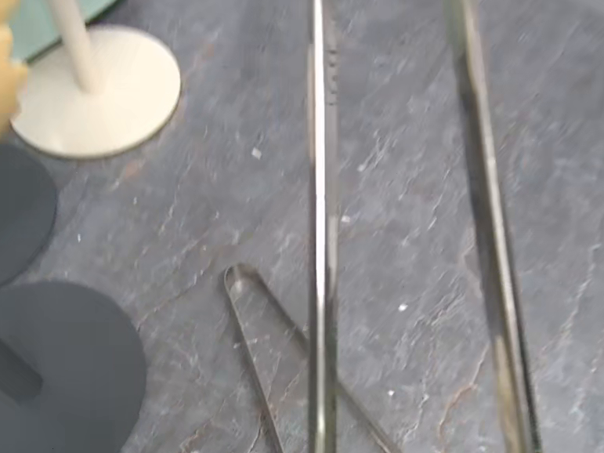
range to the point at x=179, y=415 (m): 0.30
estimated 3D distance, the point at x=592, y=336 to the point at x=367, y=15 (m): 0.34
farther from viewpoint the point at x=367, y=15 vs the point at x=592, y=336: point at x=367, y=15
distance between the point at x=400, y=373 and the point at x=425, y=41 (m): 0.31
